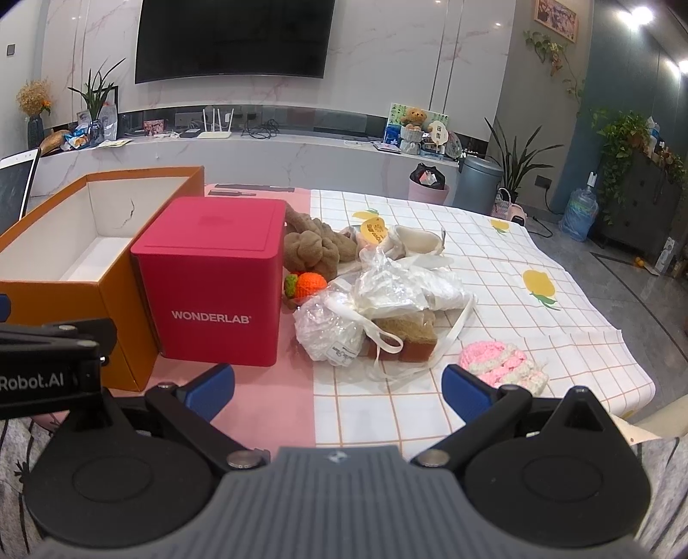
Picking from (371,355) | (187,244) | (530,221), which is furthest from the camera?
(530,221)

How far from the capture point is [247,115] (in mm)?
1696

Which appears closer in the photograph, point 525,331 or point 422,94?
point 525,331

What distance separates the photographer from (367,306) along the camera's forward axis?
0.876ft

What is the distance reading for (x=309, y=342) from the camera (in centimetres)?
26.9

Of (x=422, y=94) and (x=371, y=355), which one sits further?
(x=422, y=94)

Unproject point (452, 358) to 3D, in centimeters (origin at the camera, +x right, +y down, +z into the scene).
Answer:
(11.8, 7.3, 32.2)

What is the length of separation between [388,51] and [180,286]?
1.962m

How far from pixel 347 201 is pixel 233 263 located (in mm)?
461

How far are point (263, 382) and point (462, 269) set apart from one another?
13.93 inches

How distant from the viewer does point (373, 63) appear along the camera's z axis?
61.76 inches

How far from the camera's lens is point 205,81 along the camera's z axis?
1539 millimetres

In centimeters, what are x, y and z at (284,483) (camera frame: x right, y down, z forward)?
(-1.0, 3.5, 5.0)

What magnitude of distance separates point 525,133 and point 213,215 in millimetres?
2385

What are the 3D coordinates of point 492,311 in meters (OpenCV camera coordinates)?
(0.208, 0.030, 0.407)

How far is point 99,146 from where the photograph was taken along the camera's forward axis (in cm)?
143.1

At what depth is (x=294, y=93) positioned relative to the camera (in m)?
1.658

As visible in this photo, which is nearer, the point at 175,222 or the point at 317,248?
the point at 175,222

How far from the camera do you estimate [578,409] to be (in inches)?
2.53

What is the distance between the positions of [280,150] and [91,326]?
1.726 m

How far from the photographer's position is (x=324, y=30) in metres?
1.352

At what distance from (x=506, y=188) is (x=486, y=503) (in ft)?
7.449

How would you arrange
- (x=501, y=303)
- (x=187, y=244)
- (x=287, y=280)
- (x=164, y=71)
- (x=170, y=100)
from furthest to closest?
(x=170, y=100), (x=164, y=71), (x=501, y=303), (x=287, y=280), (x=187, y=244)
